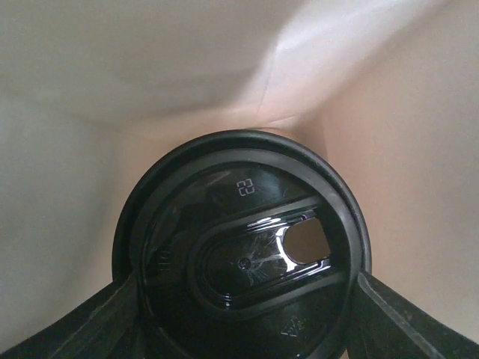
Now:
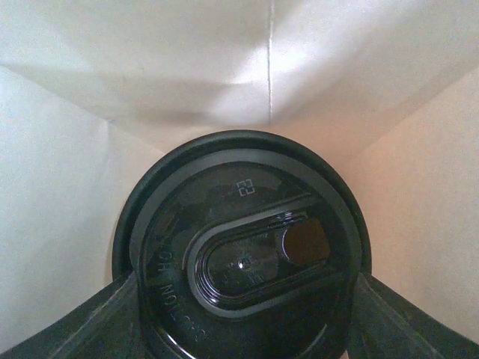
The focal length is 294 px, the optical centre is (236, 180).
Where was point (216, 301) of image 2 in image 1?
moved
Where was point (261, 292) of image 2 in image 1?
moved
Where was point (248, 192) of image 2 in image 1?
moved
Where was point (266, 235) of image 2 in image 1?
moved
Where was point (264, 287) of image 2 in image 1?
moved
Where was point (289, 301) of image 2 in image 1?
moved
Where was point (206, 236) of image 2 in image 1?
moved
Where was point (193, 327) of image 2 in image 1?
moved
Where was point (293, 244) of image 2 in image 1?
moved
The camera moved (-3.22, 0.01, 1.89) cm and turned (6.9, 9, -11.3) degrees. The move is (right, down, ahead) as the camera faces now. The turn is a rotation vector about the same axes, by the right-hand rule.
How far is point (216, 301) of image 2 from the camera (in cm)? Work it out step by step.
Match in image 1: it moved, so can't triangulate
Depth ≈ 8.9 cm
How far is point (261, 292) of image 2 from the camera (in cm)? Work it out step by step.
Match in image 1: it moved, so can't triangulate
Depth ≈ 9.0 cm
